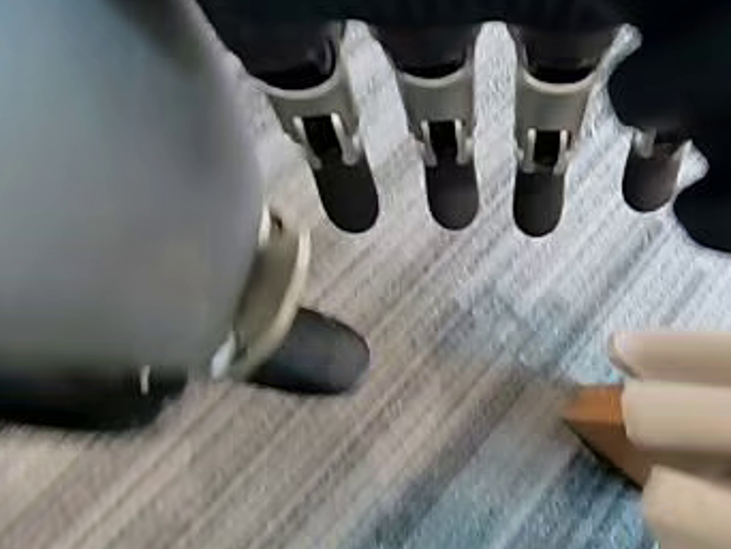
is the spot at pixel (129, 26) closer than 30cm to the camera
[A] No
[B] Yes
B

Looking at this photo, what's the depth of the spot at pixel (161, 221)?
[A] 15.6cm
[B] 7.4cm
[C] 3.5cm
A

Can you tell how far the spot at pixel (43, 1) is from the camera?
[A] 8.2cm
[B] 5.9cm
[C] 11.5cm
C

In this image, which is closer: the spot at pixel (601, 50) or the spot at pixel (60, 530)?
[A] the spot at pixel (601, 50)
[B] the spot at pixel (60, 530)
A

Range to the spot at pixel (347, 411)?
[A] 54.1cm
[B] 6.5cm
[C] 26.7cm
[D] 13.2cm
A

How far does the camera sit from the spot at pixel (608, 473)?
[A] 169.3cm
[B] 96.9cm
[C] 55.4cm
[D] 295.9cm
C

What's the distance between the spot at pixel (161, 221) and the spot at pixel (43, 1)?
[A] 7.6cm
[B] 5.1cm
B

